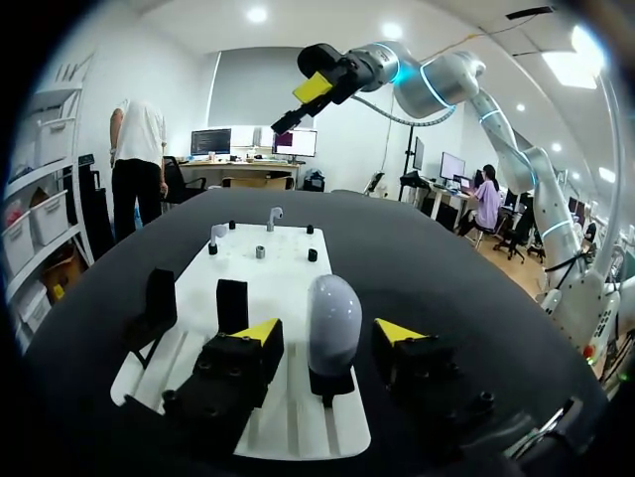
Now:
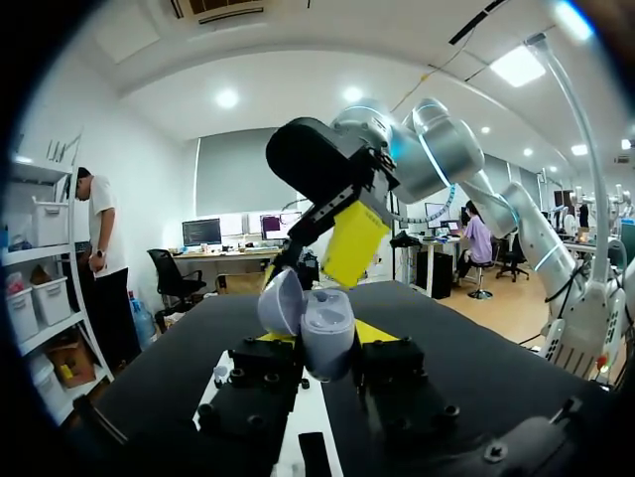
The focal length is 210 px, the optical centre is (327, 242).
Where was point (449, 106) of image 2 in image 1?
[490, 72]
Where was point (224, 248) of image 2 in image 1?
[232, 158]
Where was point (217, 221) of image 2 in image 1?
[228, 131]
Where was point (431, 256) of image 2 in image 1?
[437, 204]
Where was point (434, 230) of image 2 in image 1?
[445, 180]
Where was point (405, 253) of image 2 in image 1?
[412, 194]
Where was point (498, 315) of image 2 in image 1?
hidden
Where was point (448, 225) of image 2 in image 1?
[461, 180]
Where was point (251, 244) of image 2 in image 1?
[260, 156]
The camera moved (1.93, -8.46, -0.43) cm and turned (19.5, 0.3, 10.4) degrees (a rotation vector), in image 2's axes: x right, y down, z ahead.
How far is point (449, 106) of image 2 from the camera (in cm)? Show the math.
In image 1: (490, 72)
Lens distortion: too large to triangulate
Estimated depth ≈ 191.6 cm
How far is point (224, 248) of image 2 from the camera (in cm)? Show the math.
In image 1: (232, 158)
Lens distortion: too large to triangulate
Estimated depth ≈ 238.1 cm
